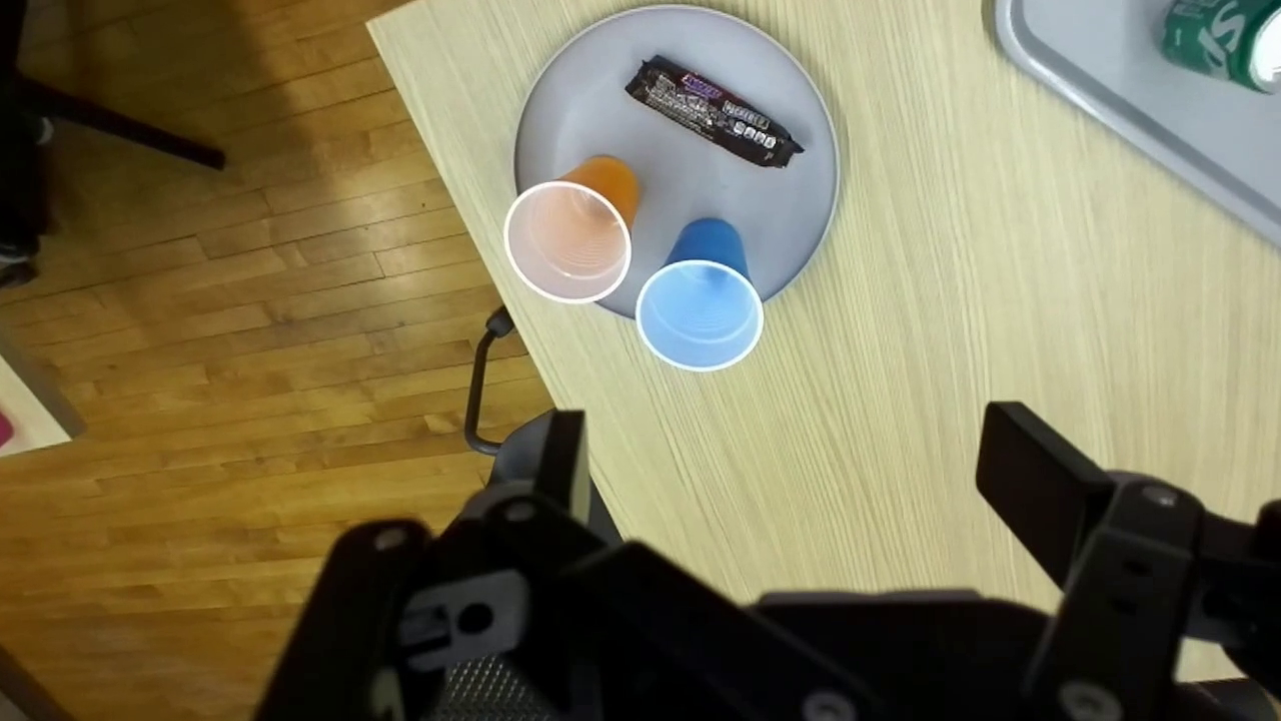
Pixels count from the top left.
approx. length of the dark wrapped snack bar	5 inches
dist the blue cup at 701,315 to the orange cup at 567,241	5 inches
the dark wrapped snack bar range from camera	22 inches
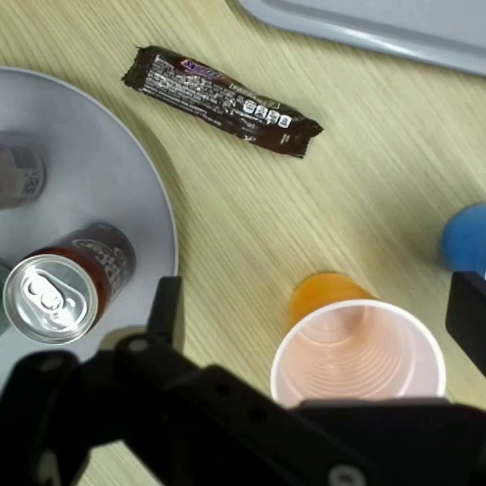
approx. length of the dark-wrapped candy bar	5 inches
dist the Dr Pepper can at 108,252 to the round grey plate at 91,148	4 inches
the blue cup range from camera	12 inches
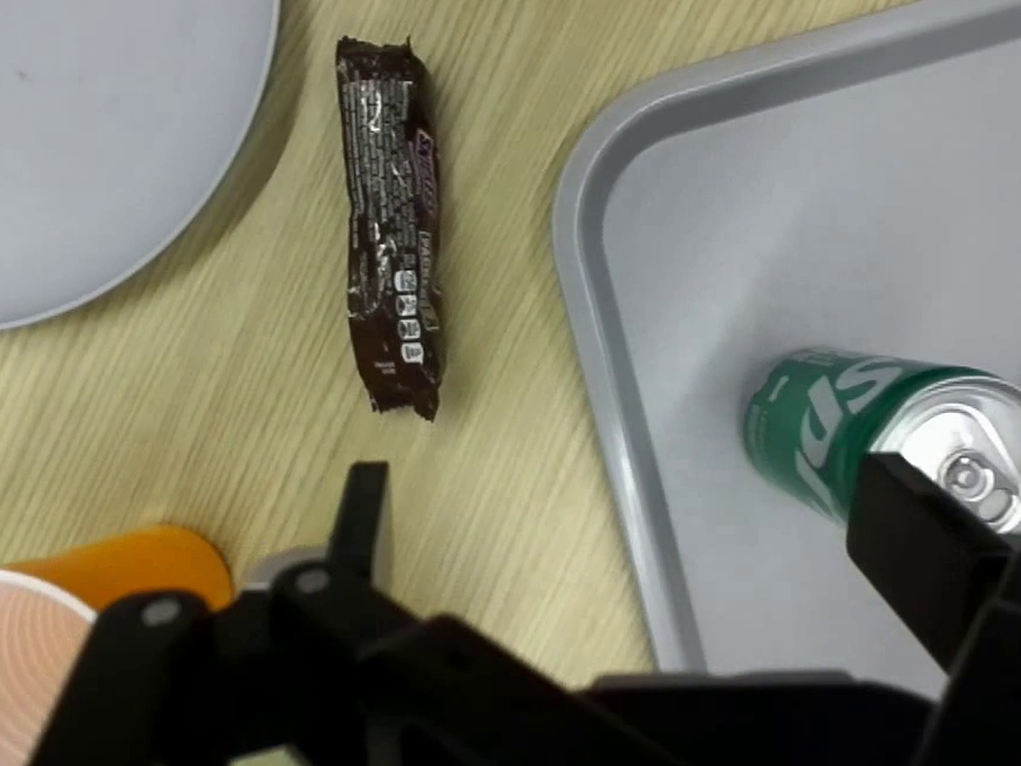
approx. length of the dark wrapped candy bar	5 inches
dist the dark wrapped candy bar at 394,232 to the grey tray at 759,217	5 inches
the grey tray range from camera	13 inches
